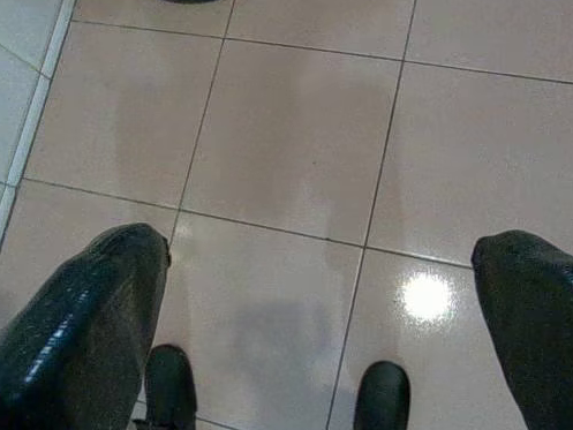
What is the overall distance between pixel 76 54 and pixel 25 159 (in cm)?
20.6

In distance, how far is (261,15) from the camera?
0.795m

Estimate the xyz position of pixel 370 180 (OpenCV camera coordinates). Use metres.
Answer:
(0.125, -0.051, 0.695)

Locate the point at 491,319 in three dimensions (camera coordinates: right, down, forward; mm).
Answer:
(41, 21, 93)

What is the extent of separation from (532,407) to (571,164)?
0.679 m

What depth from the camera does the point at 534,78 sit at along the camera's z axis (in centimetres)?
68.3

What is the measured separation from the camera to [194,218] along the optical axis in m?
0.739

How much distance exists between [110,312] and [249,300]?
0.631 metres

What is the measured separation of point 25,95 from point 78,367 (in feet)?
2.860

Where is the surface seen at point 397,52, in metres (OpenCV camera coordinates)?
(0.173, -0.253, 0.733)

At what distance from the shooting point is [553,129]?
2.167ft

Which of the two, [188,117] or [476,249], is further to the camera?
[188,117]

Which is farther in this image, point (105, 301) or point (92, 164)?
point (92, 164)

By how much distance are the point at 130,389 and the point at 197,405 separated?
650mm

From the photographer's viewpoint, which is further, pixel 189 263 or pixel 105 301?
pixel 189 263

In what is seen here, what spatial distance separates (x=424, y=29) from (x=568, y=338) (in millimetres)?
753

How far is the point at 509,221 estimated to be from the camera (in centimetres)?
64.3

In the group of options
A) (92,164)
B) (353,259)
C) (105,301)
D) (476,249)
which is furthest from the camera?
(92,164)

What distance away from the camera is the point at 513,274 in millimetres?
82

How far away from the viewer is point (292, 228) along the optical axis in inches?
27.67

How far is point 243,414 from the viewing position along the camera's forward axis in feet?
2.154

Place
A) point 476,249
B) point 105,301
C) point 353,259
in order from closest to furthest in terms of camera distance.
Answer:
1. point 105,301
2. point 476,249
3. point 353,259

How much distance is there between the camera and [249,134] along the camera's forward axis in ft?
2.468
